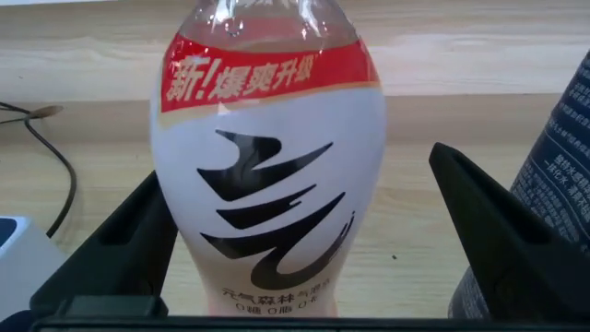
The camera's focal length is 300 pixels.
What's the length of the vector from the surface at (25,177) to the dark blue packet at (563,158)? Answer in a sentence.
A string stretched from the surface at (25,177) to the dark blue packet at (563,158) would measure 0.446 m.
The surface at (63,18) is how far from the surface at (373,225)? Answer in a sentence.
A string stretched from the surface at (373,225) to the surface at (63,18) would measure 0.477 m.
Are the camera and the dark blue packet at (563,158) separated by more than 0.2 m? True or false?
False.
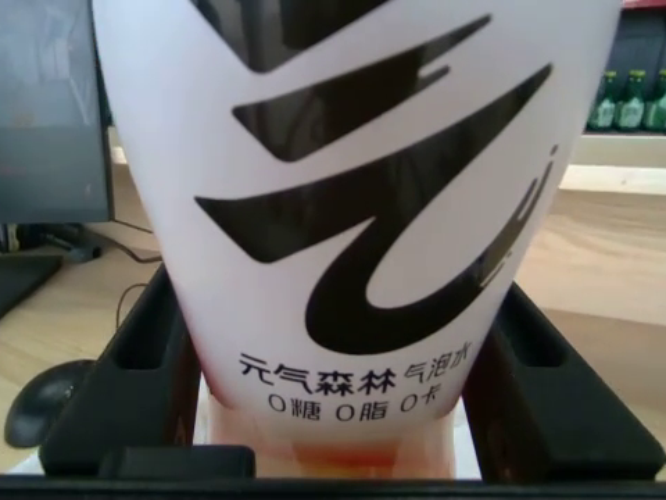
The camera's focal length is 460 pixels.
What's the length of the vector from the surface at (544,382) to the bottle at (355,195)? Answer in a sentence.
A string stretched from the surface at (544,382) to the bottle at (355,195) would measure 0.050 m.
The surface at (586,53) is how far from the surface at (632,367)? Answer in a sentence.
A string stretched from the surface at (632,367) to the surface at (586,53) would measure 0.421 m.
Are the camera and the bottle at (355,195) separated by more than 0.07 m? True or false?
False.
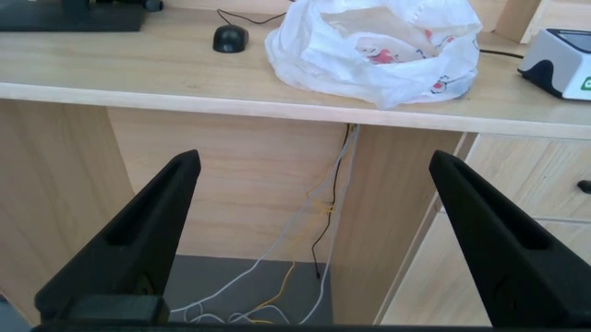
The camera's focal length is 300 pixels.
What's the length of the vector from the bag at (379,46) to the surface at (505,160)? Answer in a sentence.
A string stretched from the bag at (379,46) to the surface at (505,160) would measure 0.265 m.
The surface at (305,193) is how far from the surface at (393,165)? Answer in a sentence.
A string stretched from the surface at (393,165) to the surface at (305,193) would measure 0.465 m.
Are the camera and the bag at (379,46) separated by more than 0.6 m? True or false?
False.
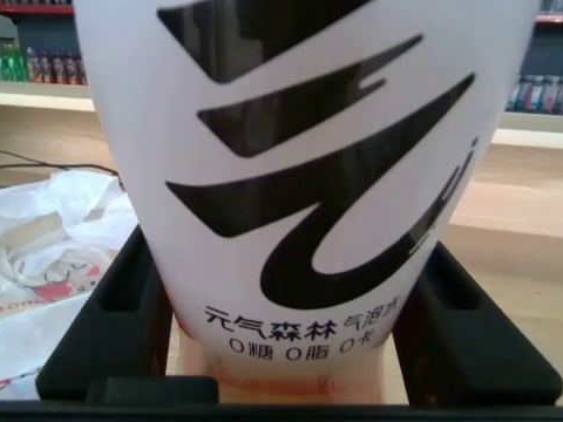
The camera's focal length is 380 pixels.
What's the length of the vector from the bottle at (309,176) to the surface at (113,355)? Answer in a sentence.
A string stretched from the bottle at (309,176) to the surface at (113,355) would measure 0.048 m.
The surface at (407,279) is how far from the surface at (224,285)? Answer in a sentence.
A string stretched from the surface at (224,285) to the surface at (407,279) would measure 0.036 m.
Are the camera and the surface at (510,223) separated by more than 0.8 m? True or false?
False.
